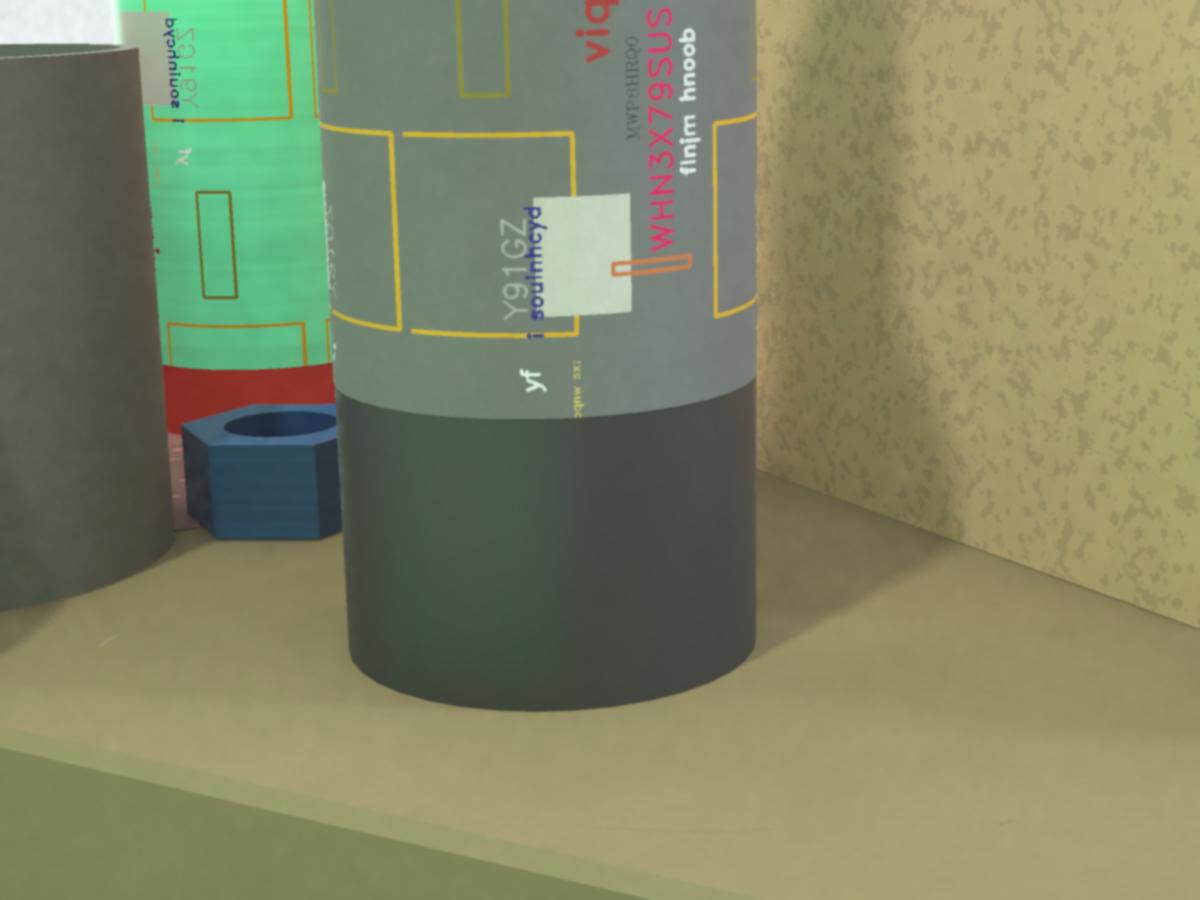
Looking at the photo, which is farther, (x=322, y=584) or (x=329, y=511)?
(x=329, y=511)

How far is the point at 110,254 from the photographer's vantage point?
0.312 meters

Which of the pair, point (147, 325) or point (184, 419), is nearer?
point (147, 325)

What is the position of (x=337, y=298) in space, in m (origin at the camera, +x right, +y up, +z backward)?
(-0.036, 0.021, -0.266)

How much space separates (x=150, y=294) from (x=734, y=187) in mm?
115

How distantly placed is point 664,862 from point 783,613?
0.087 meters

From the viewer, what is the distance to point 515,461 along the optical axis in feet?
0.831

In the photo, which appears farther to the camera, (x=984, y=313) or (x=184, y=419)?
(x=184, y=419)

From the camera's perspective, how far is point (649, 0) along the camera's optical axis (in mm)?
243

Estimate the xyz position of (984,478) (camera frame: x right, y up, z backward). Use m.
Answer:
(0.064, -0.005, -0.325)

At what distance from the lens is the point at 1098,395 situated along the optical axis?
0.299m

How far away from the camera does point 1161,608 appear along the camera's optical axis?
294 mm

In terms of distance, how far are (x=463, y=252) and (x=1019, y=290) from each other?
0.105m

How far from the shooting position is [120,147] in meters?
0.313

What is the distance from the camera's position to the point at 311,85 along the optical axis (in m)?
0.403

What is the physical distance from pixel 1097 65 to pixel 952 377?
0.061 metres

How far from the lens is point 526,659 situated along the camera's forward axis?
26.0 centimetres

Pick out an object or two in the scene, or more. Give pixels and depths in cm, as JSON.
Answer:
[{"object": "nut", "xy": [264, 472], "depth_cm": 33.9}]
